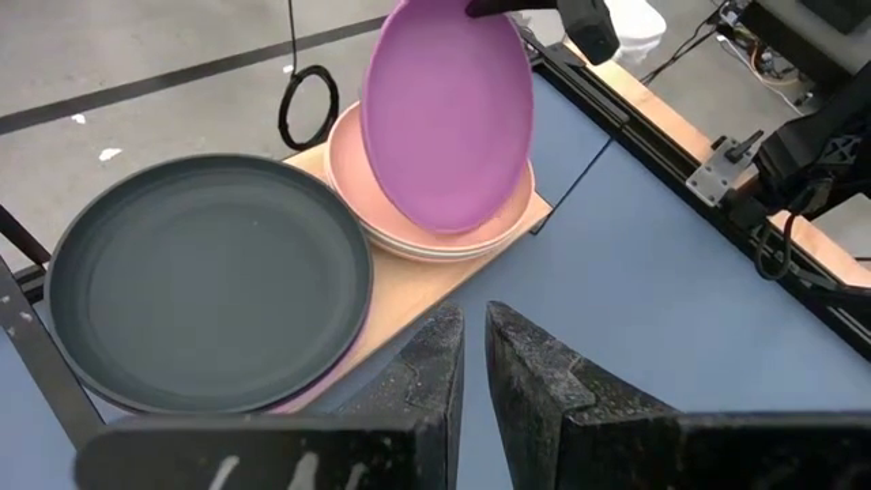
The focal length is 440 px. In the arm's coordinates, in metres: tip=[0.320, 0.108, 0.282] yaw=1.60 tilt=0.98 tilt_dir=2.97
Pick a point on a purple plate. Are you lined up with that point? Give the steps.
Purple plate: at (445, 102)
Spot straight below the gripper: (343, 477)
Gap right in the picture ≈ 0.034 m
Gap up in the picture ≈ 0.267 m
Picture right, in the arm's axes = (cos(yaw), sin(yaw)) = (cos(1.60), sin(1.60)) = (-0.029, 1.000)
Picture up, in the arm's axes = (-sin(yaw), cos(yaw)) = (-1.000, -0.029)
Move = gap right × picture right + gap up × picture up = 0.034 × (-0.029, 1.000) + 0.267 × (-1.000, -0.029) = (-0.268, 0.026) m
New position = tip + move = (0.320, 0.108) + (-0.268, 0.026) = (0.052, 0.134) m
Distance to move = √((-0.268)² + 0.026²) = 0.269 m
Lined up (within 0.02 m)? 0.269 ≥ 0.02, so no
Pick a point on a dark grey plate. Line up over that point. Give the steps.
Dark grey plate: at (210, 285)
Spot straight below the gripper: (343, 477)
Gap right in the picture ≈ -0.114 m
Gap up in the picture ≈ 0.103 m
Picture right, in the arm's axes = (cos(yaw), sin(yaw)) = (cos(1.60), sin(1.60)) = (-0.029, 1.000)
Picture up, in the arm's axes = (-sin(yaw), cos(yaw)) = (-1.000, -0.029)
Move = gap right × picture right + gap up × picture up = -0.114 × (-0.029, 1.000) + 0.103 × (-1.000, -0.029) = (-0.100, -0.117) m
New position = tip + move = (0.320, 0.108) + (-0.100, -0.117) = (0.220, -0.009) m
Distance to move = √((-0.100)² + (-0.117)²) = 0.154 m
Lined up before the move (within 0.02 m)? 0.154 ≥ 0.02, so no
